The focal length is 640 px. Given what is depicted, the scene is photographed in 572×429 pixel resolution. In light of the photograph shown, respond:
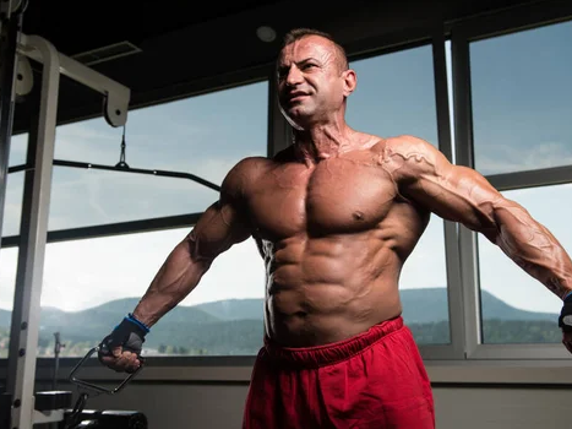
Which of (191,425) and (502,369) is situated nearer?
(502,369)

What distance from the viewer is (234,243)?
187 cm

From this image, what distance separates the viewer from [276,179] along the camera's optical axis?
67.8 inches

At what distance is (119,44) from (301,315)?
2374 mm

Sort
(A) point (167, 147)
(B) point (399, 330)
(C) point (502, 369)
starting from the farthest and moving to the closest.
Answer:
1. (A) point (167, 147)
2. (C) point (502, 369)
3. (B) point (399, 330)

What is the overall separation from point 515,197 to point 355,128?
797 millimetres

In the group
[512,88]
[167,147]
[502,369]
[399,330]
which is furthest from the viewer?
[167,147]

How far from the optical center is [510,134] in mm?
2626

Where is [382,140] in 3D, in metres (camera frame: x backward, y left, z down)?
(-1.68, -0.25, -0.19)

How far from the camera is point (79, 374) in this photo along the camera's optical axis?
10.8 ft

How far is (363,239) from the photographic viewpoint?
1565 millimetres

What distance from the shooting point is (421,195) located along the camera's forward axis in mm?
1575

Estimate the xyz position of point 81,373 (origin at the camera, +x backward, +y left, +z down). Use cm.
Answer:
(-331, 105, 82)

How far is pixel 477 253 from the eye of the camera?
2560 mm

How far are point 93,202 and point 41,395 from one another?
1.39 metres

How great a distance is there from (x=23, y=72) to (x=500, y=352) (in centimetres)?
217

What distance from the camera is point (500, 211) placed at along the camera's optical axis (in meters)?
1.46

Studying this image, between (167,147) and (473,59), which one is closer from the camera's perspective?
(473,59)

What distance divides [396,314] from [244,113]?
2.00 metres

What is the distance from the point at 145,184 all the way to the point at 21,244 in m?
1.17

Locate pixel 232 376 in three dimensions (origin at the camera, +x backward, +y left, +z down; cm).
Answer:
(-277, 23, 70)

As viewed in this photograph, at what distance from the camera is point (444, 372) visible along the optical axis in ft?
7.72

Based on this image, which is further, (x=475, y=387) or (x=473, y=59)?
(x=473, y=59)
